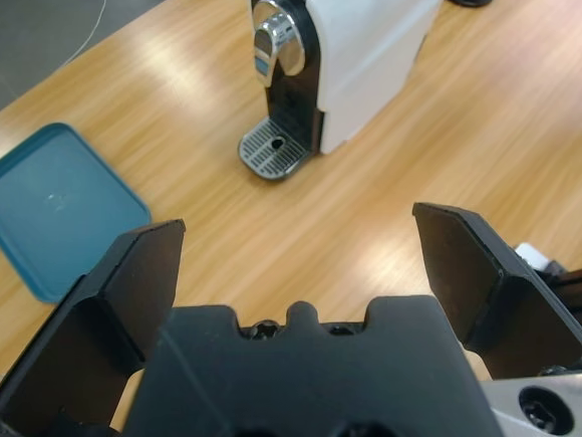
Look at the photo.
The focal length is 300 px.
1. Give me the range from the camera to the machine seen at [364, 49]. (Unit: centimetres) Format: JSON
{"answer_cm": 31.0}
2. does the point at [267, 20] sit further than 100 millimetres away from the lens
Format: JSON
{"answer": true}
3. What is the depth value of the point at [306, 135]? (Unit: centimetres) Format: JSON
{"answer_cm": 39.5}
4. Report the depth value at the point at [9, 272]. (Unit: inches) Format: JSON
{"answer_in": 15.4}
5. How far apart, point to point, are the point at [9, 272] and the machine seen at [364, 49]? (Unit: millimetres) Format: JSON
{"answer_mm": 505}
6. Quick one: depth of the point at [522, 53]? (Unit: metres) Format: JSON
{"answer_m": 0.499}
